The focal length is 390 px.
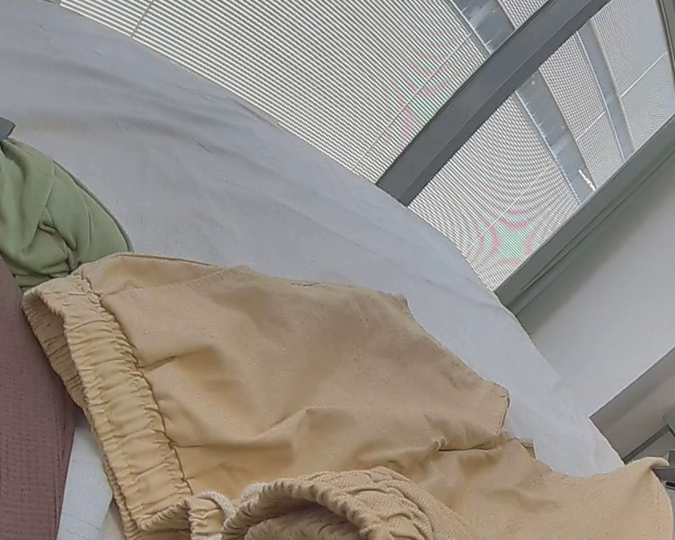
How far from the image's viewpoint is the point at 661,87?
162.6cm

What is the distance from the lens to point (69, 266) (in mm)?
209

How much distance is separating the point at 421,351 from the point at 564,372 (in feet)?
6.082

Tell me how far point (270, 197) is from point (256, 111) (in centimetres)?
57.5

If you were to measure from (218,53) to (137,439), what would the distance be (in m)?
1.208

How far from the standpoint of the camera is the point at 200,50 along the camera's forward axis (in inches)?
42.23

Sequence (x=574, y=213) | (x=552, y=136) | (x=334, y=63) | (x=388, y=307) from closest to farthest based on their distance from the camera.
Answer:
(x=388, y=307) < (x=334, y=63) < (x=552, y=136) < (x=574, y=213)

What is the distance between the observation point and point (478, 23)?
131.9cm

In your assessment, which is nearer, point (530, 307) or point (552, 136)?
point (552, 136)

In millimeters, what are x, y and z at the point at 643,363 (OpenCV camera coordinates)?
(1561, 401, 1581)

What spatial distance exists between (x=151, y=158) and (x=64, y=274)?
0.818 ft

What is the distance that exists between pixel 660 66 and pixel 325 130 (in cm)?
174.1

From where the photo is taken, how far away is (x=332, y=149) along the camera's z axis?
57.40 inches

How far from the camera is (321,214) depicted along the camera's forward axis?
2.195ft

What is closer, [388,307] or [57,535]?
[57,535]

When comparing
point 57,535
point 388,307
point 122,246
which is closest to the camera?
point 57,535

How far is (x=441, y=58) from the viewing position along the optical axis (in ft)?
4.500

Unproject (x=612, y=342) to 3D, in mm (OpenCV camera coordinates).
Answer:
(1445, 317, 1722)

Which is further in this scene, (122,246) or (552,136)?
(552,136)

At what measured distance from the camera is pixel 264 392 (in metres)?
0.217

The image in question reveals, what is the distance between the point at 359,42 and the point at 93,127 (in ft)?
3.539

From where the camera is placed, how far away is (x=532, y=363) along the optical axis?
0.927m

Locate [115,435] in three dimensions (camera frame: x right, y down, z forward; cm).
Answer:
(-9.7, 6.4, 14.7)
